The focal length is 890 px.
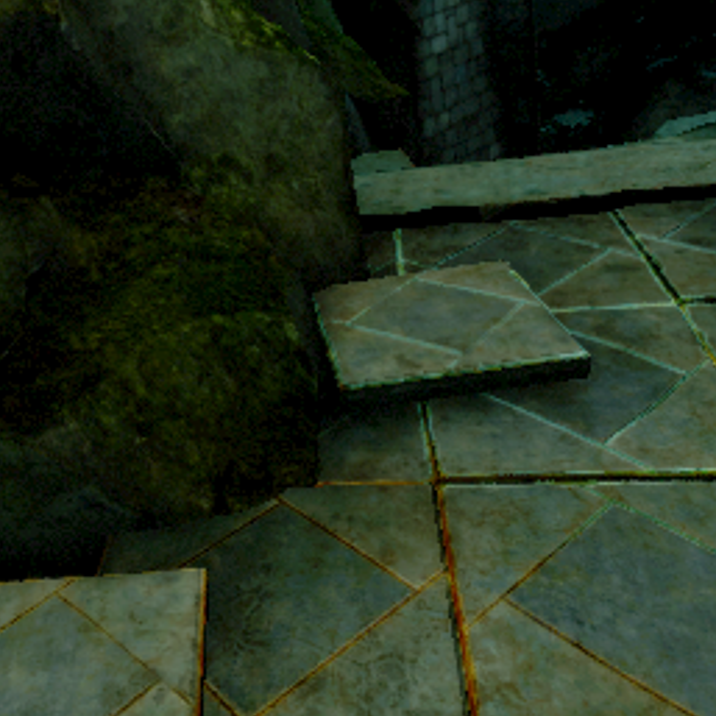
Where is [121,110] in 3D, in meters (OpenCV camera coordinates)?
(-1.14, -1.18, 4.10)

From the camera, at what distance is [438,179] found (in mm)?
6055

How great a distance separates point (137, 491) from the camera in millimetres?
3219

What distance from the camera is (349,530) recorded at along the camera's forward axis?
321 centimetres

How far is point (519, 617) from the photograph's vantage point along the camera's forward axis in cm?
289

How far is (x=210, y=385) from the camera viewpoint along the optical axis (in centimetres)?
357

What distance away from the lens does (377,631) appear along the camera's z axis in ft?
9.20

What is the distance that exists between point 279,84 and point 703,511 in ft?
9.17

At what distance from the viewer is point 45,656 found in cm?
261

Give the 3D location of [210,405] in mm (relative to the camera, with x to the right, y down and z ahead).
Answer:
(-615, 193, 3532)

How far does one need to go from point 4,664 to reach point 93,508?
712 millimetres

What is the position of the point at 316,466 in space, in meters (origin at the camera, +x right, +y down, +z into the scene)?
(-0.19, 0.43, 3.55)

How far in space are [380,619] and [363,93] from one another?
6.20 m

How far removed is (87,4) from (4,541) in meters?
2.50

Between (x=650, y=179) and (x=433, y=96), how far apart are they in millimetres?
11056

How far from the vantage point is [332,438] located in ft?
12.3

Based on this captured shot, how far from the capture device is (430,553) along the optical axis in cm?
310
